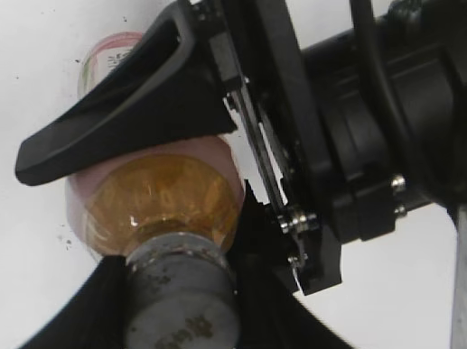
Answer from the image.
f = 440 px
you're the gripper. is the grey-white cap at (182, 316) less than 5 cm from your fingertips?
yes
